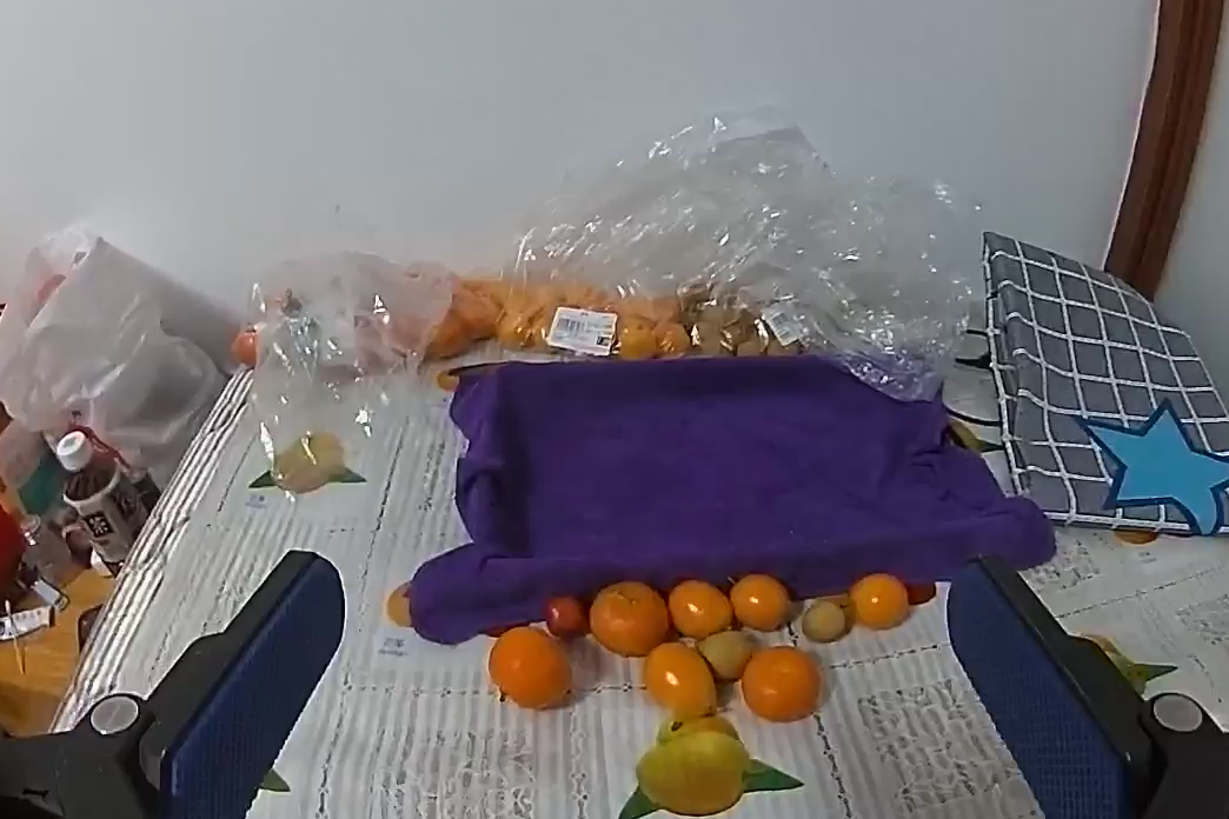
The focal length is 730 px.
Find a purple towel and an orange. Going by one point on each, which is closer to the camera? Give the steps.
Purple towel: at (603, 472), depth ~ 49.4 cm
Orange: at (630, 621), depth ~ 35.7 cm
Depths: 35.7 < 49.4
Closer: orange
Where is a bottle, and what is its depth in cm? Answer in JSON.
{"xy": [100, 493], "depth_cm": 45.6}
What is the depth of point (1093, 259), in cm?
77.0
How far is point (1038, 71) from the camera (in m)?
0.64
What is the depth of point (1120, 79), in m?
0.64
